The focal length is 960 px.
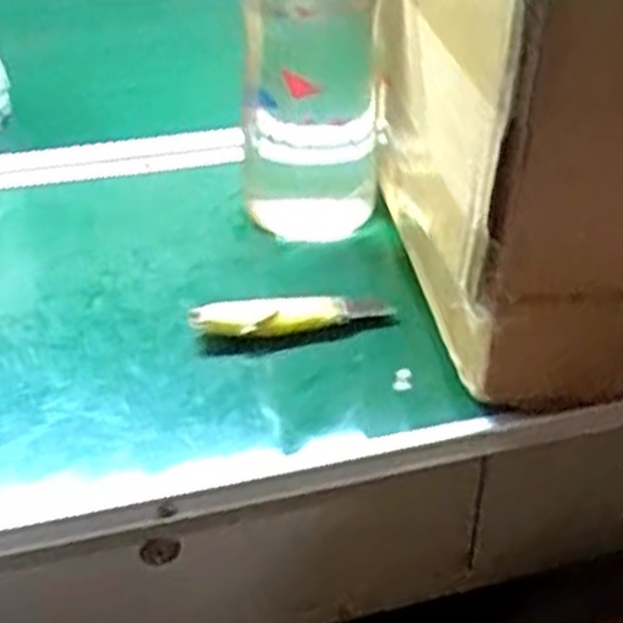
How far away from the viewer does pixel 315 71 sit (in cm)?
66.1

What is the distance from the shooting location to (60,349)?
52.3 cm

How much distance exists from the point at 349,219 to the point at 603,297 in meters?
0.234

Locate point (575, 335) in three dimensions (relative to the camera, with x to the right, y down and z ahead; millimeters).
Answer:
(128, 12, 460)

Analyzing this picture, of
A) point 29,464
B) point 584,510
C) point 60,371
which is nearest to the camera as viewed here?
point 29,464

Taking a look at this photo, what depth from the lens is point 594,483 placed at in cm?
57.0

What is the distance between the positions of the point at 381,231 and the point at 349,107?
107 mm

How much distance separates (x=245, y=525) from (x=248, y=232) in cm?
20.9

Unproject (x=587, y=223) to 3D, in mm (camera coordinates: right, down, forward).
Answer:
(124, -39, 430)

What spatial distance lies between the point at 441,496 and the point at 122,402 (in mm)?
186

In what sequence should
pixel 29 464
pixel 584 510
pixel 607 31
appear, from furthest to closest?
pixel 584 510 → pixel 29 464 → pixel 607 31

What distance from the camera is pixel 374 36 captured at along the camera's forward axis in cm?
60.6

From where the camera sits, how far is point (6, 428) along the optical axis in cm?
47.3

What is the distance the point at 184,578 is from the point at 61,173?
12.44 inches

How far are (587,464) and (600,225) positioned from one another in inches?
7.29

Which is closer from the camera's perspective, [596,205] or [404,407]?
[596,205]

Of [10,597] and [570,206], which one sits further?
[10,597]

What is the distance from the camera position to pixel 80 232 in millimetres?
614

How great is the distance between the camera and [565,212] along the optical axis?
0.424 meters

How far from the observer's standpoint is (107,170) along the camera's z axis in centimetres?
69.6

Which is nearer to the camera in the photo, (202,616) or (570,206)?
(570,206)

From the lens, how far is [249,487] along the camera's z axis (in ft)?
1.483

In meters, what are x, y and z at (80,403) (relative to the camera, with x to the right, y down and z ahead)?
(-0.118, 0.047, 0.489)
